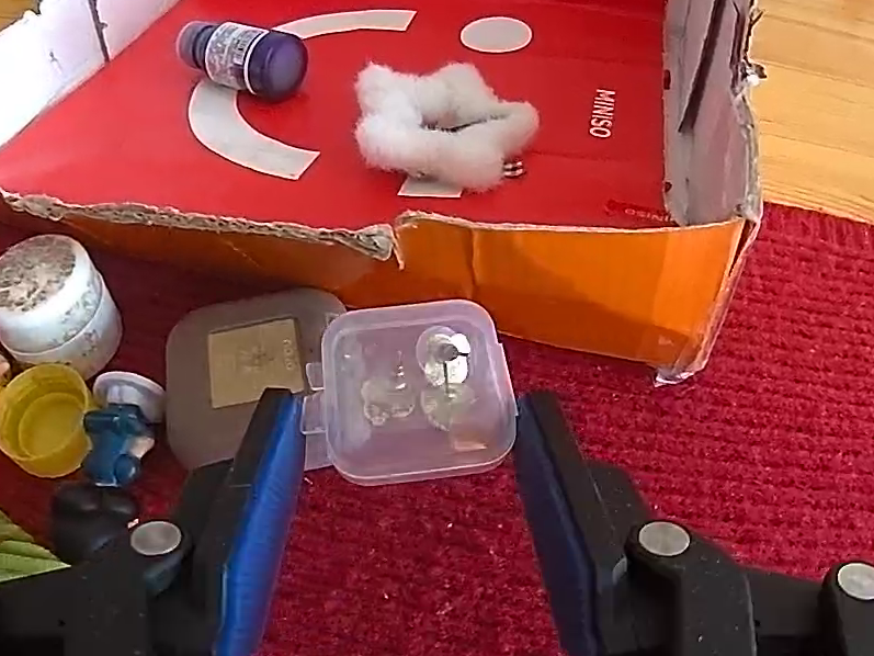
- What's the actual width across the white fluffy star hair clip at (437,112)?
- around 6.0 cm
